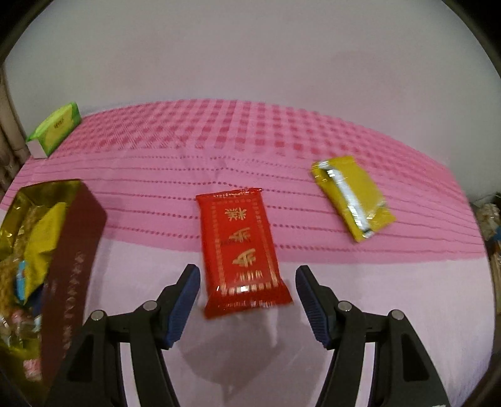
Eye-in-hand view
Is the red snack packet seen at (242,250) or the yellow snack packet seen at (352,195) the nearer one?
The red snack packet.
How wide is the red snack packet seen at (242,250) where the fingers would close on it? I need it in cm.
Approximately 5.5 centimetres.
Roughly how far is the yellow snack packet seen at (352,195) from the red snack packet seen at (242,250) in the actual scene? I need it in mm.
Approximately 128 millimetres.
